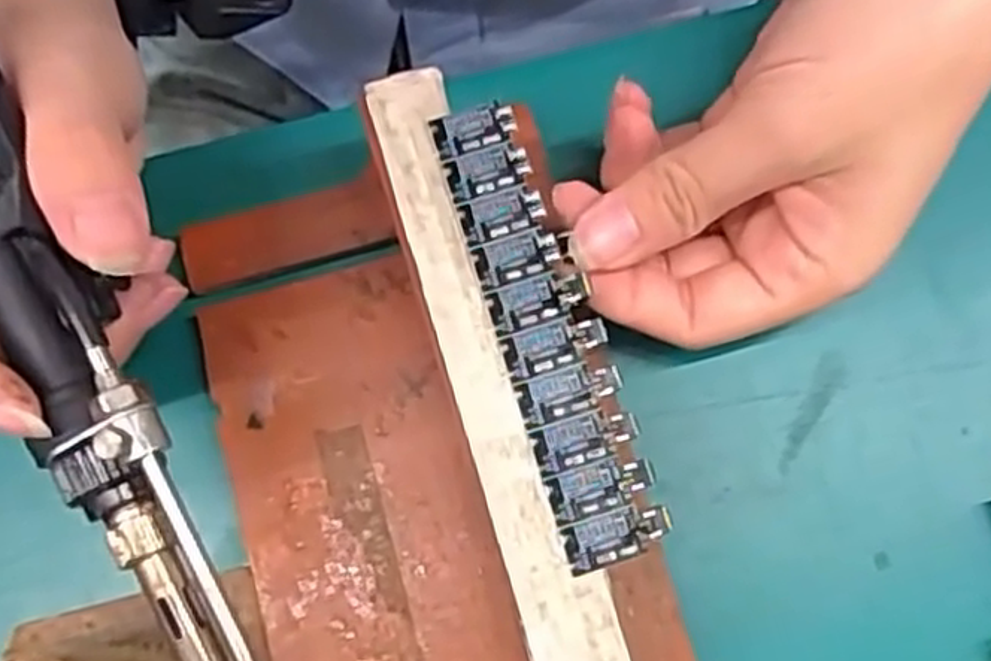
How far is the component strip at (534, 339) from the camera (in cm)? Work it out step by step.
Endpoints: (475, 106), (624, 562)
Physical size: about 10.8 cm
Size in the image = sqrt((624 - 475)^2 + (562 - 106)^2) = 480 px
Focal length: about 990 px
Depth = focal length * physical size / size in the image = 990 * 10.8 / 480 = 22.3 cm
